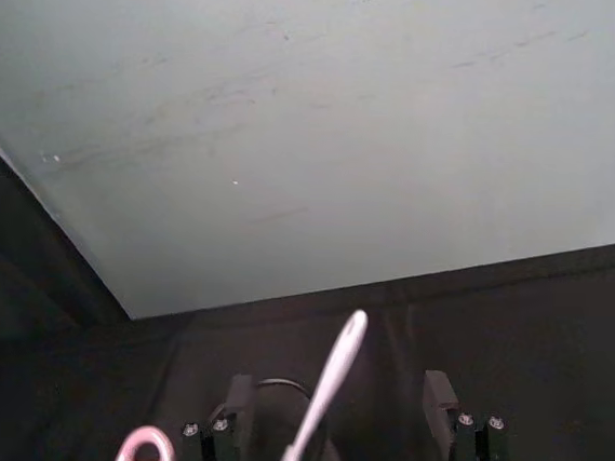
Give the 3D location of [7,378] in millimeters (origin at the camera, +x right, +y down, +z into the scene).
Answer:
(-413, 204, 581)

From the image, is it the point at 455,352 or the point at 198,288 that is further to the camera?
the point at 198,288

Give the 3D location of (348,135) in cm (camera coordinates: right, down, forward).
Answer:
(7.0, -16.1, 72.0)

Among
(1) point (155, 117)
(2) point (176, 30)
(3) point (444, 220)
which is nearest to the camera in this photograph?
(2) point (176, 30)

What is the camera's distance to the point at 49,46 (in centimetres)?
69.6

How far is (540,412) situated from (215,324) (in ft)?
1.176

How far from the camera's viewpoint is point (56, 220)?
0.903 metres

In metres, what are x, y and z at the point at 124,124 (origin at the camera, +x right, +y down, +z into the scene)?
(-0.327, -0.190, 0.760)

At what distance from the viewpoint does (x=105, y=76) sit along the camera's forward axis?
71.3 centimetres

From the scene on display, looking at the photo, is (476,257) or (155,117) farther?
(476,257)

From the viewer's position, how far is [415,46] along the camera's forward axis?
2.069 ft

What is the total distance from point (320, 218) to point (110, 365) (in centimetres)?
44.3

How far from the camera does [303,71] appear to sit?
2.201 feet

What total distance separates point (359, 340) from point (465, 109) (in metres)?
0.565

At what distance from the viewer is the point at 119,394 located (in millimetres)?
485

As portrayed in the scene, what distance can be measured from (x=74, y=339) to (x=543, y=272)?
610 mm

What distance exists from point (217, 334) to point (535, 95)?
58.2cm

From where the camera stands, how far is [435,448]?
0.329 metres

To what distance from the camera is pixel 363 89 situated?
675mm

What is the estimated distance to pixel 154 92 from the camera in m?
0.719

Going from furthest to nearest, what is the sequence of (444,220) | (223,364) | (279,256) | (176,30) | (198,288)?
(198,288) > (279,256) > (444,220) > (176,30) > (223,364)

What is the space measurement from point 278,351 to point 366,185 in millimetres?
399
